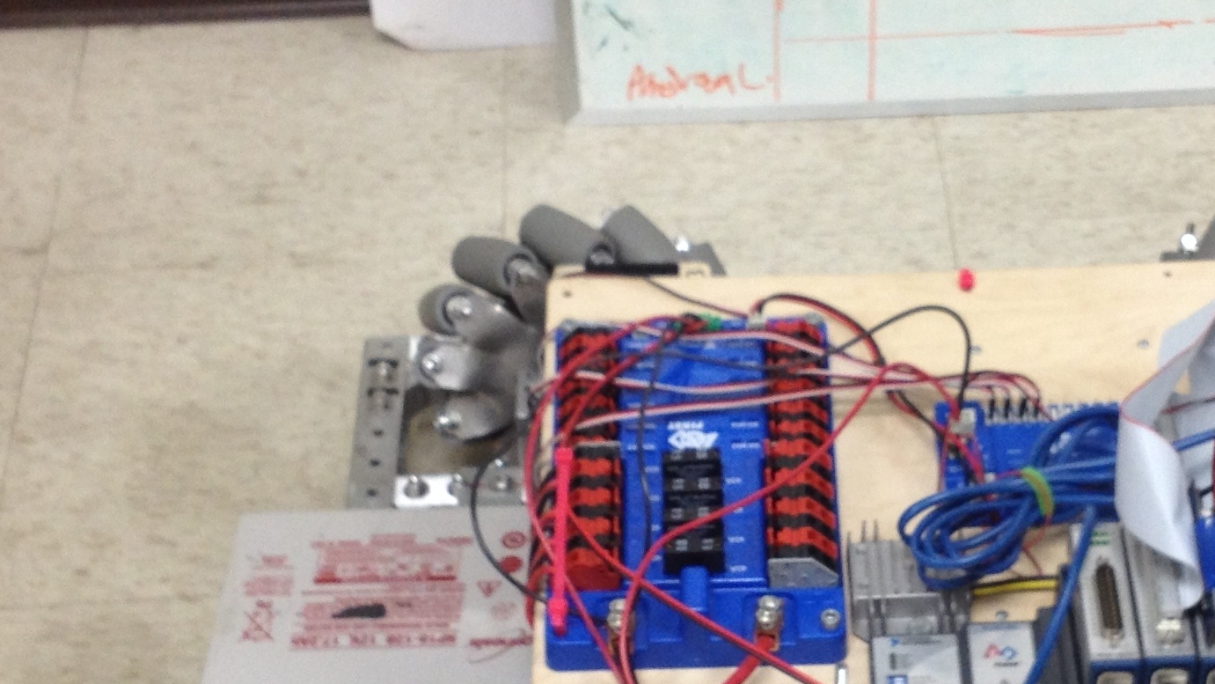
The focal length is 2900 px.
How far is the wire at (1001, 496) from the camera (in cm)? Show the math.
Edges: (900, 536), (1118, 426)
Physical size: about 11.5 cm
Size in the image = sqrt((1118 - 900)^2 + (536 - 426)^2) = 244 px
Depth = focal length * physical size / size in the image = 2900 * 11.5 / 244 = 136.7 cm
